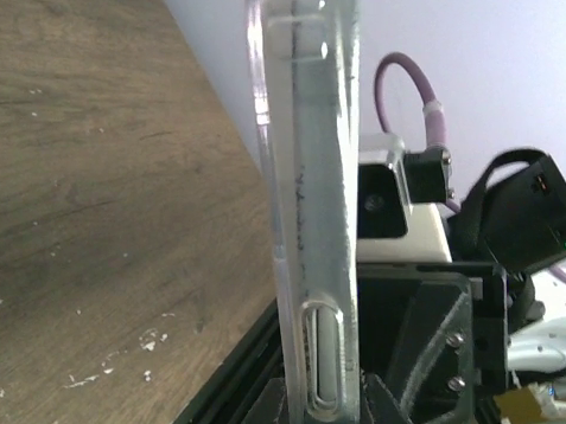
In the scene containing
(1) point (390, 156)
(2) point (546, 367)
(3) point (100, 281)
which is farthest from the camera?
(2) point (546, 367)

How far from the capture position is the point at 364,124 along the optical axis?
72.7 cm

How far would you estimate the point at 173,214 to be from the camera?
0.523 m

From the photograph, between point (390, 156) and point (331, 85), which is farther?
point (390, 156)

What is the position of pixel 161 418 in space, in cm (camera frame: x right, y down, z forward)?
(-10.1, 17.3, 38.8)

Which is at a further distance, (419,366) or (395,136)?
(395,136)

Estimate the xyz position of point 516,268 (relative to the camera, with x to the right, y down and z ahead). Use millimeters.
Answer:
(137, 33, 260)

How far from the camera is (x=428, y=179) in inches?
7.54

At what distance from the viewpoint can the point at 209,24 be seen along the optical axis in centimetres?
77.5

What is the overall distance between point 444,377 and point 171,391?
289mm

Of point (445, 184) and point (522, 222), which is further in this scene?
point (522, 222)

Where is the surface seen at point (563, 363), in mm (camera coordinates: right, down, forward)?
(287, 155, 446)

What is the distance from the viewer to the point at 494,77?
0.651 metres

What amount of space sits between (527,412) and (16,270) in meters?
1.444

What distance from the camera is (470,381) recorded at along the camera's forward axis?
19.1cm

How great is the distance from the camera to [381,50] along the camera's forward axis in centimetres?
69.7

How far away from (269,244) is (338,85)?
0.615 metres

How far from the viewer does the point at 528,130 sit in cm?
65.4

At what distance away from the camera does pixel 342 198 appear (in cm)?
6.6

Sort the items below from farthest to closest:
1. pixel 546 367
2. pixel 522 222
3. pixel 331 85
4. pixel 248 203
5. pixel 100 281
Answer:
1. pixel 248 203
2. pixel 546 367
3. pixel 100 281
4. pixel 522 222
5. pixel 331 85

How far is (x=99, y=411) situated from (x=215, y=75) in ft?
1.905

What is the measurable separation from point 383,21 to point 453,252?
521 millimetres

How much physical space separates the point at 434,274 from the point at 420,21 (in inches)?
22.47
